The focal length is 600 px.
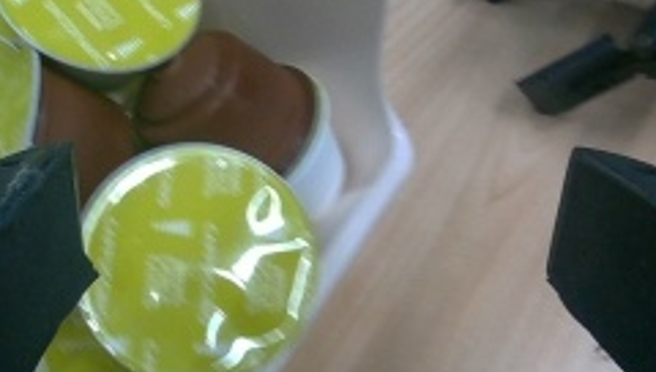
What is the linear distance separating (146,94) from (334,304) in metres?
0.100

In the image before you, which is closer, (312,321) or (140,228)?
(140,228)

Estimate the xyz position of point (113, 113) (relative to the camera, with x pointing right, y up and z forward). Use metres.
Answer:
(-0.055, 0.019, 0.147)

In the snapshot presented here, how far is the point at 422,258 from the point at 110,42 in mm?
134

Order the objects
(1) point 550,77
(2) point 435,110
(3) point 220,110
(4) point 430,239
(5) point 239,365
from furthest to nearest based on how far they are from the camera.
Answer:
(2) point 435,110, (1) point 550,77, (4) point 430,239, (3) point 220,110, (5) point 239,365

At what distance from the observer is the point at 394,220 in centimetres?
23.2

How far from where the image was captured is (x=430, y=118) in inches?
10.49

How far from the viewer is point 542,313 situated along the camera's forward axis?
0.700 ft

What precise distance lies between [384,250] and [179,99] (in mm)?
105

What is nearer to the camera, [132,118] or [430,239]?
[132,118]

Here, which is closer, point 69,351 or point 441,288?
point 69,351

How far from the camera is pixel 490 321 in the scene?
0.210 metres

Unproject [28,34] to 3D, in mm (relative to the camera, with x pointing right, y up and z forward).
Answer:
(-73, 37, 136)

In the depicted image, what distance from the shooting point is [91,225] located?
0.127 m

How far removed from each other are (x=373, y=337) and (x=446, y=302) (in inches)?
1.17

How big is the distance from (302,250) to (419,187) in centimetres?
11.4

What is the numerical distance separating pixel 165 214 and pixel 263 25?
7.3 cm

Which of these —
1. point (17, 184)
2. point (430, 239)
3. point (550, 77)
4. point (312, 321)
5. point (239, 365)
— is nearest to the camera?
point (17, 184)

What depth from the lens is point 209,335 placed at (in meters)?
0.127

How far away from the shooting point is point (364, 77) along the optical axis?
0.177 meters

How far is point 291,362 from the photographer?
0.195 m

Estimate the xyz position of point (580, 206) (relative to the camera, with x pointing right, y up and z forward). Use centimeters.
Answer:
(3.7, -0.3, 9.2)

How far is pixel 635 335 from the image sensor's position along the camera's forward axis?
0.273 ft
